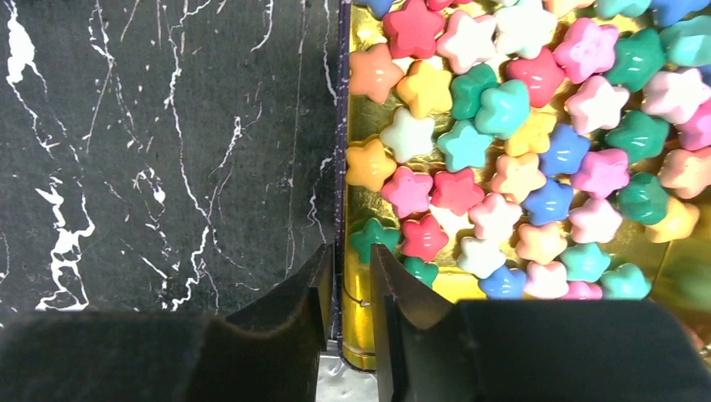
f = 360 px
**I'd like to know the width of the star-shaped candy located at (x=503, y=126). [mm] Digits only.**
20

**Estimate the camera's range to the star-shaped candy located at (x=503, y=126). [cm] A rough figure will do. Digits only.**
15

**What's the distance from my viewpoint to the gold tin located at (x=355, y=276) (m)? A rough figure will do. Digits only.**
0.17

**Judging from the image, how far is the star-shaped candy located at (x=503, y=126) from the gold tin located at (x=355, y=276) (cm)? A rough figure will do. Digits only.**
9

